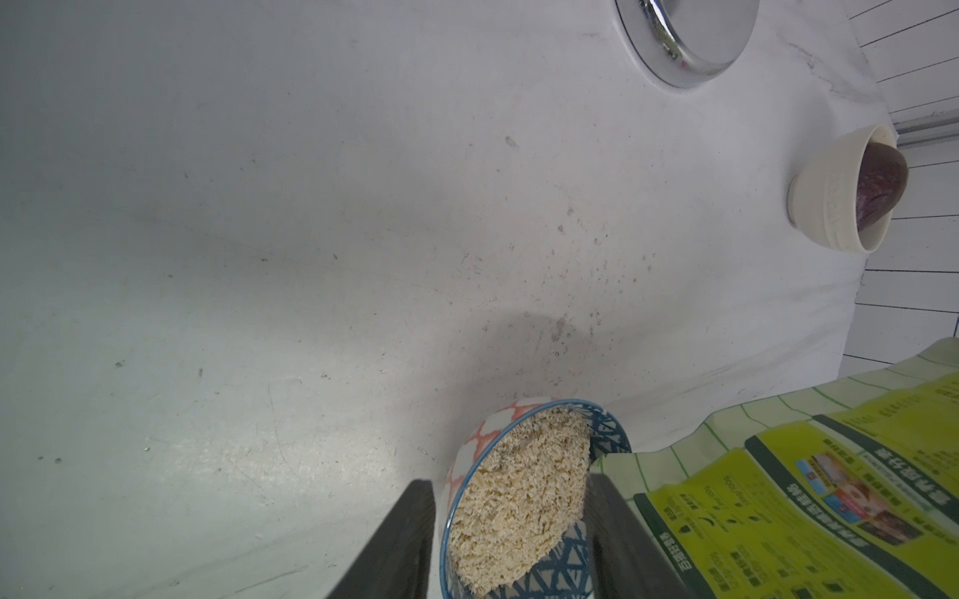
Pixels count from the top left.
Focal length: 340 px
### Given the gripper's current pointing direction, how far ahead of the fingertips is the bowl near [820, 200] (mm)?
263 mm

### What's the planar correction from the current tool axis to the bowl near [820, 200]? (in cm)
30.9 cm to the right; 2.3 cm up

